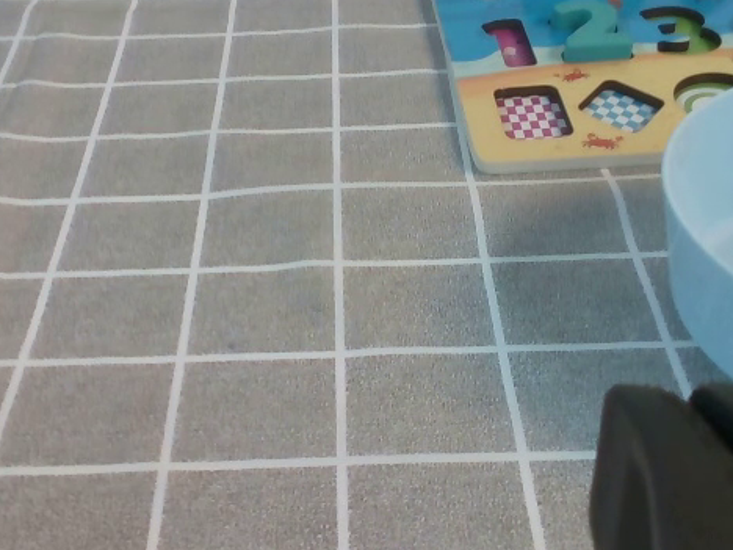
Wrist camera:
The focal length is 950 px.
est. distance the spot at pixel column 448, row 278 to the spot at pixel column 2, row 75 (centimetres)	25
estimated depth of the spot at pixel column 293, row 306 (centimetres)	32
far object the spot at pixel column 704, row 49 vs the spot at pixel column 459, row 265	spot at pixel column 704, row 49
